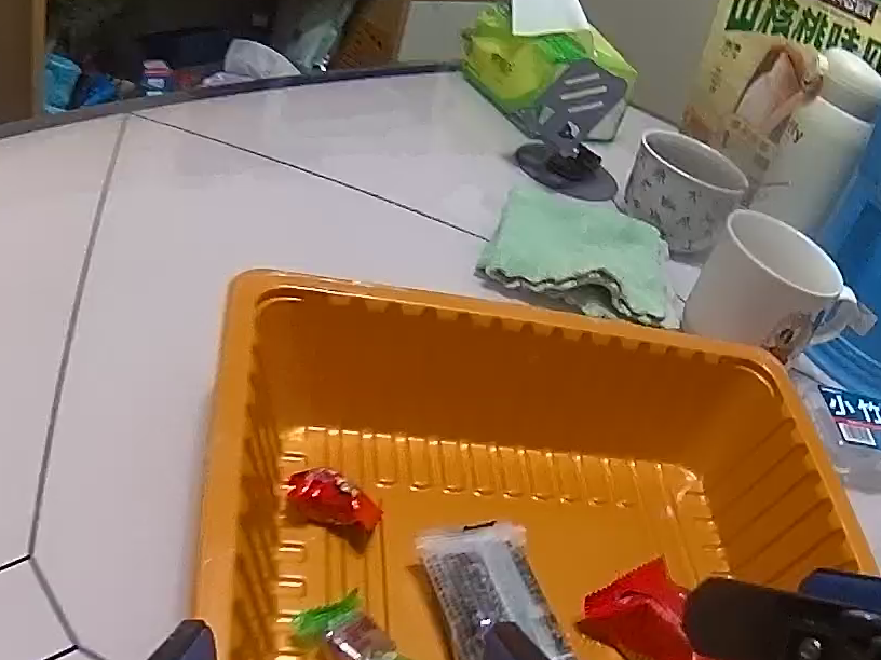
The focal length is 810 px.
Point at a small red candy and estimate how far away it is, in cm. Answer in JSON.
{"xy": [334, 499], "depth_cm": 32.0}
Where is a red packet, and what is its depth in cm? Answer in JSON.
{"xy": [645, 618], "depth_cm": 29.9}
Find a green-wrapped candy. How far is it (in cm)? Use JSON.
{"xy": [358, 650], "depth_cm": 27.7}
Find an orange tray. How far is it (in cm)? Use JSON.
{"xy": [483, 343], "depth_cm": 34.8}
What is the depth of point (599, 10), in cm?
118.0
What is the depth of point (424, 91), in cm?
67.2
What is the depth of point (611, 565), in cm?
34.6
